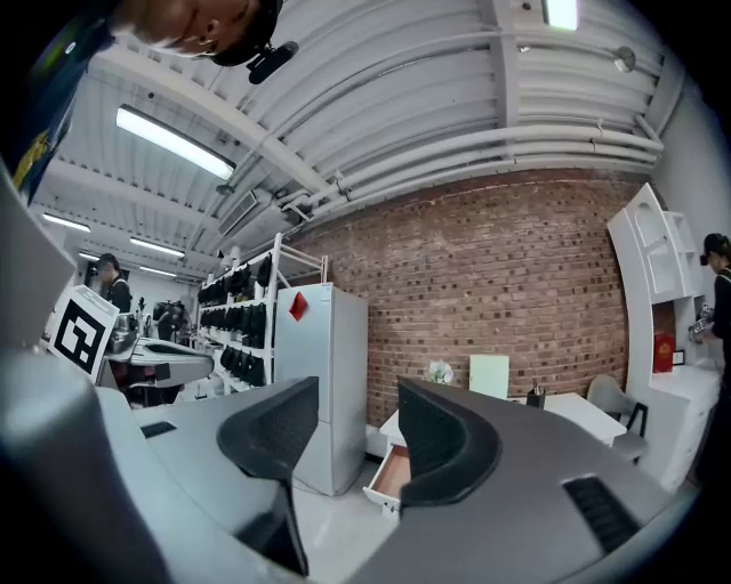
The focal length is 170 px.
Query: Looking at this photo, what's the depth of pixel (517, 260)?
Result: 100.4 centimetres
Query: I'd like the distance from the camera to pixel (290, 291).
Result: 113.3 centimetres
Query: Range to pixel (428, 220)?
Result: 137.7 centimetres
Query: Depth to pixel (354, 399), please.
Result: 116.1 centimetres
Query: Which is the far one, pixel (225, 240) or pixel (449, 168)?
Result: pixel (225, 240)
